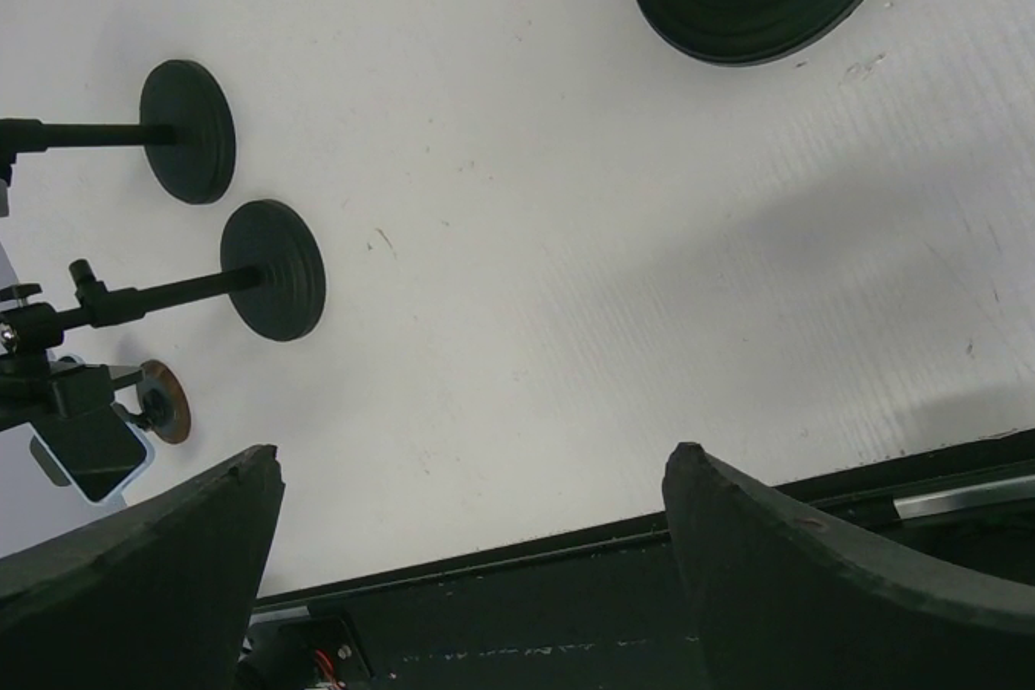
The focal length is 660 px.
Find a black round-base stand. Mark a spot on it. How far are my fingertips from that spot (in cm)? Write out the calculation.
Where the fingertips would meet: at (474, 452), depth ~ 14.9 cm
Black round-base stand: at (185, 103), depth ~ 52.0 cm
Forward = object depth - fingertip depth = 52.0 - 14.9 = 37.1 cm
Right of the fingertips ~ -23.2 cm
Down from the fingertips ~ -23.1 cm
Distance = sqrt(forward**2 + right**2 + down**2) = sqrt(37.1**2 + (-23.2)**2 + (-23.1)**2) = 49.5 cm
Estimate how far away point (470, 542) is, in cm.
49.8
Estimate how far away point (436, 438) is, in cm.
48.5
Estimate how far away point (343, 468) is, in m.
0.562
